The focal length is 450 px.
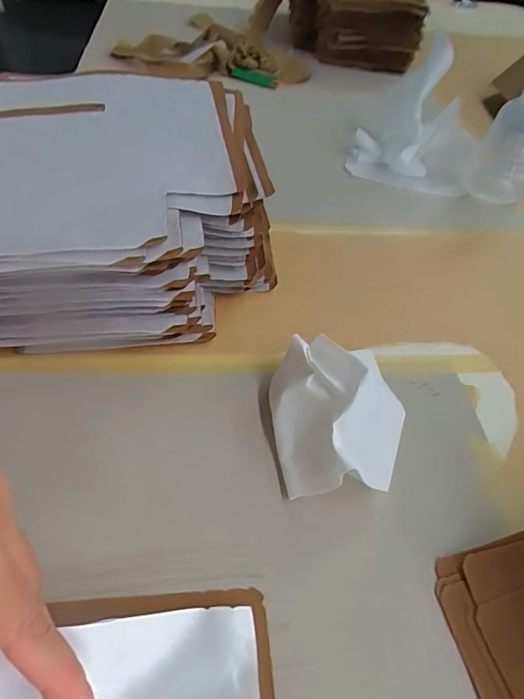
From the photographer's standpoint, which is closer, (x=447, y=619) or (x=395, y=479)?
(x=447, y=619)

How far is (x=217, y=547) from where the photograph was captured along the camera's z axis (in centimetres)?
24.7

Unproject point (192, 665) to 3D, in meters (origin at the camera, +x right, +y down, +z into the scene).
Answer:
(-0.032, 0.145, 0.207)

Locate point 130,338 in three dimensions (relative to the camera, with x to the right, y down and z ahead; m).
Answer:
(-0.092, -0.008, 0.315)

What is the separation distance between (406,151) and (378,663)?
1.598 feet

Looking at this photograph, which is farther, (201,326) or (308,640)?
(201,326)

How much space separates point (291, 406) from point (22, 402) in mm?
174

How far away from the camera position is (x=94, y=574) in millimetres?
231

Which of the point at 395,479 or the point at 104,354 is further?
the point at 104,354

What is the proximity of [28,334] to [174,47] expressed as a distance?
578mm

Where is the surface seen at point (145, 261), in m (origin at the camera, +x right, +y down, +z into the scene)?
(-0.065, -0.049, 0.251)

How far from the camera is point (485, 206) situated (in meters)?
0.494

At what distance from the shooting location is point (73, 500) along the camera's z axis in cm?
25.8

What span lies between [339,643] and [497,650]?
77mm

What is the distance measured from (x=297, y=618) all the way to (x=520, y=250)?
0.413 meters

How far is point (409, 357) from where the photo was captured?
1.137 ft

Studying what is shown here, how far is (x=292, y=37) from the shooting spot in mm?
754

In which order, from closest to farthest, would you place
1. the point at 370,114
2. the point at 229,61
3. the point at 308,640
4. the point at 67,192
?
the point at 308,640, the point at 67,192, the point at 370,114, the point at 229,61

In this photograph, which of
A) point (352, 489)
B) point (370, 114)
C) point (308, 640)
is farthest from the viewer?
point (370, 114)

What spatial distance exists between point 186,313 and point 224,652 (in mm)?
201

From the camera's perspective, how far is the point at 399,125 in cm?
52.1

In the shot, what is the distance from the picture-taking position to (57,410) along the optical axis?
0.289 m

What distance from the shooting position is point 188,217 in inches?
11.16
